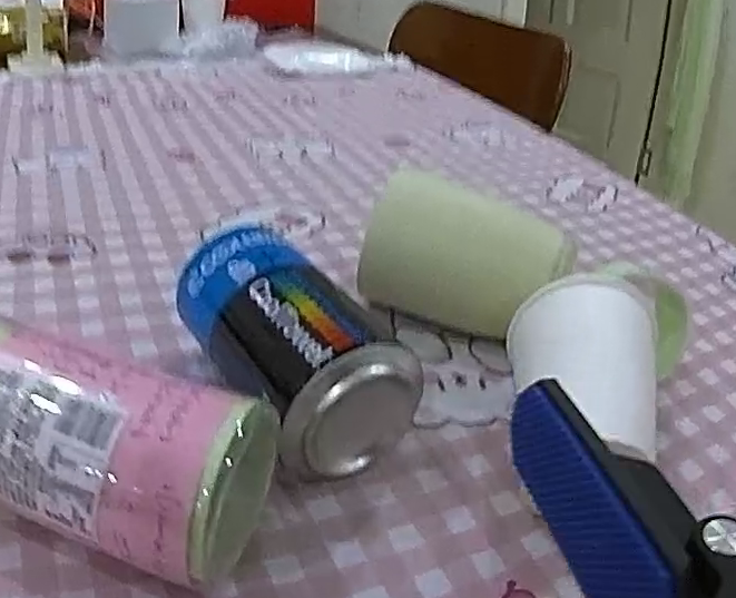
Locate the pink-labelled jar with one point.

(95, 440)

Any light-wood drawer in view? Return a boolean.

False

